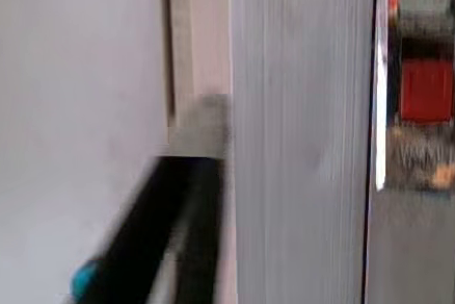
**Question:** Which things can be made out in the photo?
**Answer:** Black gripper, grey panel, pale surface, red block-like shape, small teal object

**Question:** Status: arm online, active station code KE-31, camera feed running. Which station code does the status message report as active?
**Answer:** KE-31

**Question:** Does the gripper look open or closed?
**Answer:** The gripper looks closed or nearly closed, though blur makes it hard to be certain.

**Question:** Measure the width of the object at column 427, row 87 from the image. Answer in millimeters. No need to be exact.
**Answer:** Probably around 11 mm.

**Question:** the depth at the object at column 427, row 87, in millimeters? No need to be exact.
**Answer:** Maybe 136 mm.

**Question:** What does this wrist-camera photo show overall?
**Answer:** A dark gripper reaches up from the bottom of the frame toward the edge of a tall grey panel, with a plain pale surface on the left. At the upper right, past a bright vertical edge, there is a blurry area with a red block-like shape. The whole picture is somewhat blurred.

